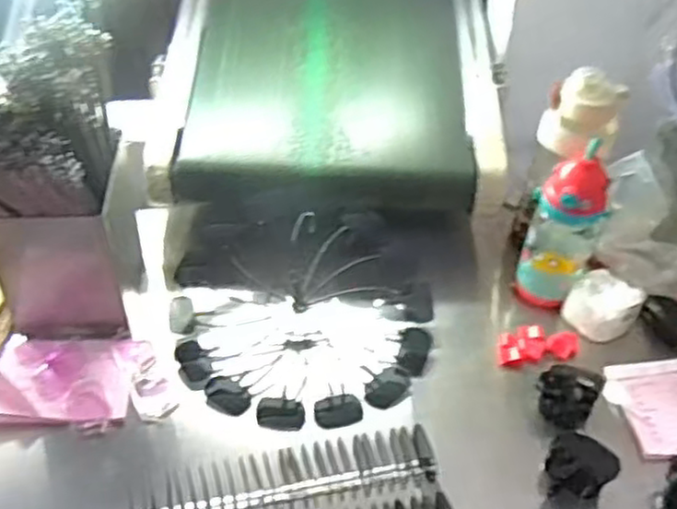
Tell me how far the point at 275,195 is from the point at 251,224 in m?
0.052

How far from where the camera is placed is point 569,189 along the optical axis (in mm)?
856

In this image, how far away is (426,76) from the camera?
42.17 inches

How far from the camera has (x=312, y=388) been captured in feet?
2.746

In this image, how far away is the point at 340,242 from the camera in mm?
924

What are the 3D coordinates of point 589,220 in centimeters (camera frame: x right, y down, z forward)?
(29.6, -3.8, 89.2)

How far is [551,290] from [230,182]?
1.443 feet

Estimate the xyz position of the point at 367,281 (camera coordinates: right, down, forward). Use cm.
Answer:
(3.5, 3.7, 93.1)

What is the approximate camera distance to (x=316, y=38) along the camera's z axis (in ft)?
3.695

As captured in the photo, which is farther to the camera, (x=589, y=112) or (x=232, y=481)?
(x=589, y=112)

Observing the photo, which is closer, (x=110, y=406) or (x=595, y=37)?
(x=110, y=406)

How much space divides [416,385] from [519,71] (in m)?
0.495

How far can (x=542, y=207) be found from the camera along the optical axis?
90.1cm

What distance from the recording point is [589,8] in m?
1.062

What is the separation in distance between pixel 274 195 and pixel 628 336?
482 mm

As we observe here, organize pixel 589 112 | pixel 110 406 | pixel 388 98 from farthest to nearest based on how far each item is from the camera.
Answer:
1. pixel 388 98
2. pixel 589 112
3. pixel 110 406

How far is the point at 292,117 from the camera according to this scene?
1018mm

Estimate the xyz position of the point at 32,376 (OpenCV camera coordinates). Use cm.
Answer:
(-37.8, 15.1, 82.5)

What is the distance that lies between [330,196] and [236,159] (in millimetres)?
140

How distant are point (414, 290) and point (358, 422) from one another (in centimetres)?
20.2

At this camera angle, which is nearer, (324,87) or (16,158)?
(16,158)

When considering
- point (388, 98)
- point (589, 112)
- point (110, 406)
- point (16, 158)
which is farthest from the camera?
point (388, 98)

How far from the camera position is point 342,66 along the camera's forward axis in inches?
42.68
